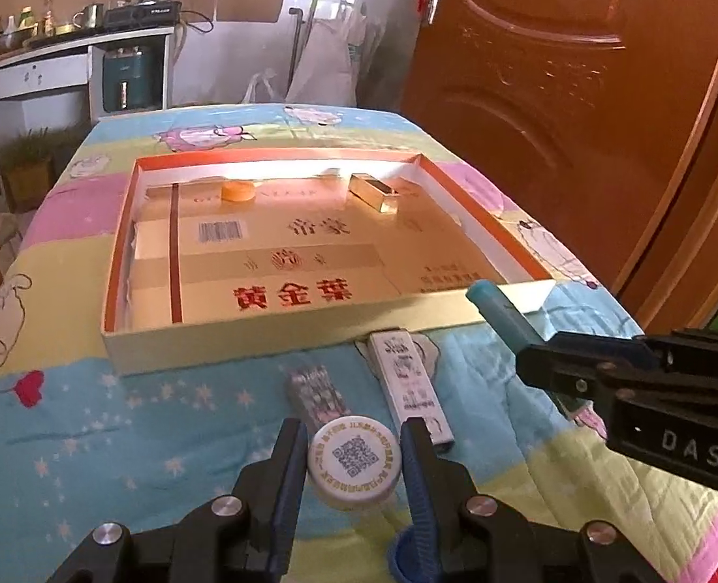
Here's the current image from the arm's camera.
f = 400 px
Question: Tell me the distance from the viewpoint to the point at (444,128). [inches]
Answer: 38.2 inches.

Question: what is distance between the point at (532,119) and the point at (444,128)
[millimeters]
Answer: 306 millimeters.

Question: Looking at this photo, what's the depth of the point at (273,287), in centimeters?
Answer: 25.5 centimeters.

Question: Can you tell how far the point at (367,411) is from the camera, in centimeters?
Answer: 20.0 centimeters.

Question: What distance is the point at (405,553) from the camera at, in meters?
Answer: 0.138 meters.

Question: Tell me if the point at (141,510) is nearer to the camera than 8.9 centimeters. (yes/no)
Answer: No.

